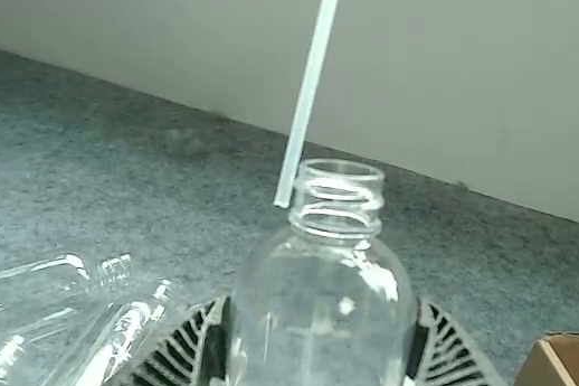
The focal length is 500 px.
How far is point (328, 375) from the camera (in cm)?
10.8
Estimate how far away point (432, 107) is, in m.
0.435
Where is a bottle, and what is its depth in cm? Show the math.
Pixel: (324, 309)
Endpoints: (232, 316), (412, 332)
Apparent size = √((412 − 232)² + (332 − 316)²) = 181 px
Real size ≈ 4.1 cm
Distance = focal length × real size / apparent size = 500 × 4.1 / 181 = 11.3 cm
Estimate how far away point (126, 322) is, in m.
0.274
